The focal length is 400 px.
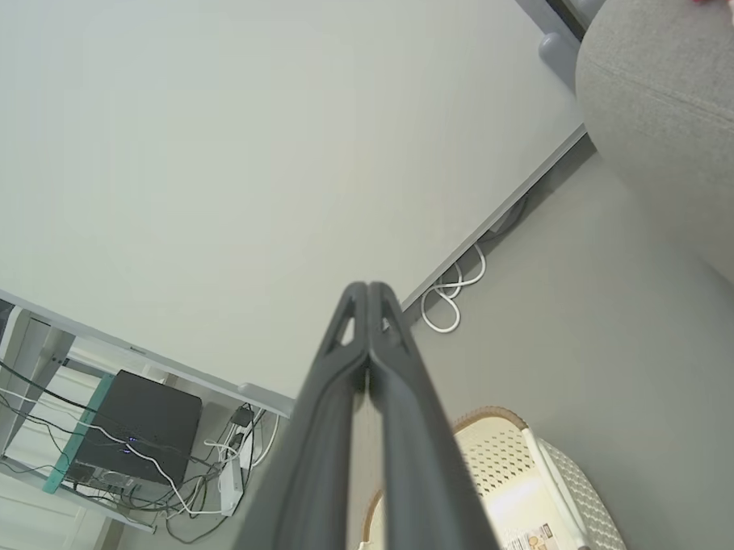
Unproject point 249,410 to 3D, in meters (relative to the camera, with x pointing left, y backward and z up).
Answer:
(0.430, -1.440, -0.496)

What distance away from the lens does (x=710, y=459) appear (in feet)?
1.282

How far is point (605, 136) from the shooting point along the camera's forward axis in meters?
0.350

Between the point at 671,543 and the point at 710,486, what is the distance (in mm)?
71

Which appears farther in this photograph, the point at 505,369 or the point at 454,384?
the point at 454,384

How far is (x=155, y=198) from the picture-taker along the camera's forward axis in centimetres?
68.0

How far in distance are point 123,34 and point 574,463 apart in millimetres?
808

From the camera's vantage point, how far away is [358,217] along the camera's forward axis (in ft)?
2.418

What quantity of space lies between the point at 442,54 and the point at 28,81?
0.609 m

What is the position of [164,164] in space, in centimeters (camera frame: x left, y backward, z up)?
(33.3, -64.7, 18.2)

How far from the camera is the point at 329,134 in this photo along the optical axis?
0.644 m

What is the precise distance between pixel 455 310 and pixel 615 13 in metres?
0.594

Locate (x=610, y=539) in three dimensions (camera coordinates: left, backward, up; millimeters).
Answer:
(-226, -354, -246)

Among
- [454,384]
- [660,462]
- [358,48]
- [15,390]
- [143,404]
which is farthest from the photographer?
[143,404]

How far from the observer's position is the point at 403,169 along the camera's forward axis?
2.265 feet

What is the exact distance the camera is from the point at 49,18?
517mm

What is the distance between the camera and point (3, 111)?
0.577 meters

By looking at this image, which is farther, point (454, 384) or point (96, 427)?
point (96, 427)

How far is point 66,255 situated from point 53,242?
0.031m

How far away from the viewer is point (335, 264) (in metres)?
0.793

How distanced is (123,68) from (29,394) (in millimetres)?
1207

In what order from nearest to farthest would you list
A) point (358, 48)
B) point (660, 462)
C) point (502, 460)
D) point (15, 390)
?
point (660, 462) → point (502, 460) → point (358, 48) → point (15, 390)

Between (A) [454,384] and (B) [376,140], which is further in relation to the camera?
(A) [454,384]
